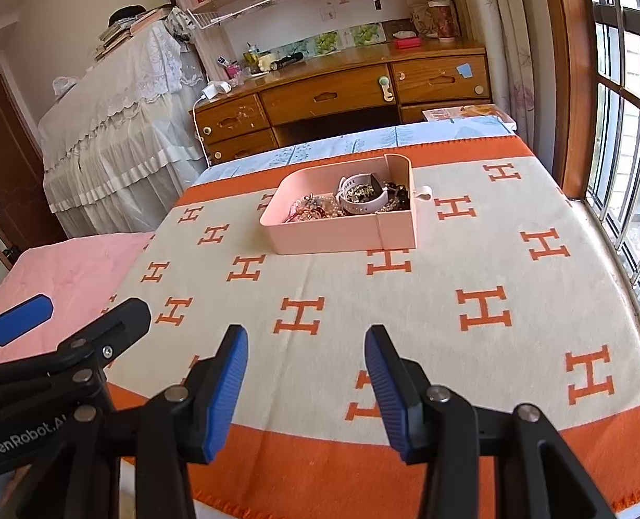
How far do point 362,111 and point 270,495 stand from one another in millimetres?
1203

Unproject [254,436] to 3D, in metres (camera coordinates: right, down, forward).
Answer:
(-0.052, 0.145, 0.227)

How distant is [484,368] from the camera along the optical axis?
215 millimetres

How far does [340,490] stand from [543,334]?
20.0 centimetres

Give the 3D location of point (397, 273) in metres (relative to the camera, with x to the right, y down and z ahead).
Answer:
(0.077, 0.014, 0.314)

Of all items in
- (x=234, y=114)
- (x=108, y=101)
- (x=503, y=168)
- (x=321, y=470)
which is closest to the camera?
(x=321, y=470)

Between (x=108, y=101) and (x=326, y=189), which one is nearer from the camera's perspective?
(x=326, y=189)

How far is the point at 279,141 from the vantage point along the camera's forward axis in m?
1.225

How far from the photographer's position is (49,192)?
1.700 metres

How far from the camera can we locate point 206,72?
1292mm

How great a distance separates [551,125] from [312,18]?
1.197m

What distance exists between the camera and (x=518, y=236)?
11.63 inches

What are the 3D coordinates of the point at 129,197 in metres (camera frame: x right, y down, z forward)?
(-1.027, -0.331, 1.475)

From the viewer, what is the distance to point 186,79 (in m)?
1.238

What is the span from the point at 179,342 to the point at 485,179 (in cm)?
43.6

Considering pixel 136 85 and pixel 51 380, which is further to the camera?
pixel 136 85

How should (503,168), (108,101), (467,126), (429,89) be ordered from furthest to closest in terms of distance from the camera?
(108,101)
(429,89)
(467,126)
(503,168)

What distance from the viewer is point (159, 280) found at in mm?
432

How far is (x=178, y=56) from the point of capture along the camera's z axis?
115.1cm

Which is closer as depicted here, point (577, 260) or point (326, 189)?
point (577, 260)

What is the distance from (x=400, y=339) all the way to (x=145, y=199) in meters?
1.612

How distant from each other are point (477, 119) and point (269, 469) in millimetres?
638

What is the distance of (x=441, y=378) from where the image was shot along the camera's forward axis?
222 millimetres
